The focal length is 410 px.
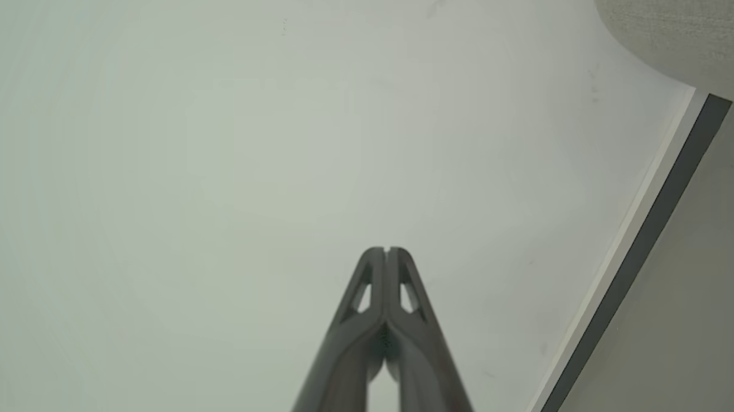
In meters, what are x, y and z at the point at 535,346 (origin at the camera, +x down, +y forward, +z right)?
(0.266, 0.728, 0.317)

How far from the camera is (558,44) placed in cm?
49.6

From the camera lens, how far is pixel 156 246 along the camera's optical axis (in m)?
0.638

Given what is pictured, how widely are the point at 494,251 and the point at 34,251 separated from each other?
726 mm

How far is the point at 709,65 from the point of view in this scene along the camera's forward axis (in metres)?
0.244

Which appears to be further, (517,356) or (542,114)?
(517,356)

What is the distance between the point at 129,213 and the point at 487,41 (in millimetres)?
554

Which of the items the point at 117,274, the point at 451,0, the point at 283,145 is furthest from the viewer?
the point at 117,274

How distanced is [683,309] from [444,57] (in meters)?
0.508

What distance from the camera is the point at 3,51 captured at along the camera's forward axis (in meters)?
0.505

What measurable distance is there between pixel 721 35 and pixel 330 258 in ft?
1.747

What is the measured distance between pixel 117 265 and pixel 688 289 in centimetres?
88.2

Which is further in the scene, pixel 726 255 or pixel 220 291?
pixel 220 291

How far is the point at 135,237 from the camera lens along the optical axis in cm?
62.9

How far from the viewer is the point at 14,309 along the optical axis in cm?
69.3

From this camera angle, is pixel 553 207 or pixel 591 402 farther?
pixel 591 402

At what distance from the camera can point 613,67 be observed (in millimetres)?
507

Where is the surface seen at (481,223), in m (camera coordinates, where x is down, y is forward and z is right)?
(0.028, 0.611, 0.174)

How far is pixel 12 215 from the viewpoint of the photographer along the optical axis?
60.9 centimetres

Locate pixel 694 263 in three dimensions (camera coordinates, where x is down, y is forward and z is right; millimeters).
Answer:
(83, 549, 478)

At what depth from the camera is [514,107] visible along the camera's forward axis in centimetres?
53.2

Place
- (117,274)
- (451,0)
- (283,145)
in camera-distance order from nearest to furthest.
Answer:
(451,0), (283,145), (117,274)

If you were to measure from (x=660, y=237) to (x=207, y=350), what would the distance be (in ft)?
2.669
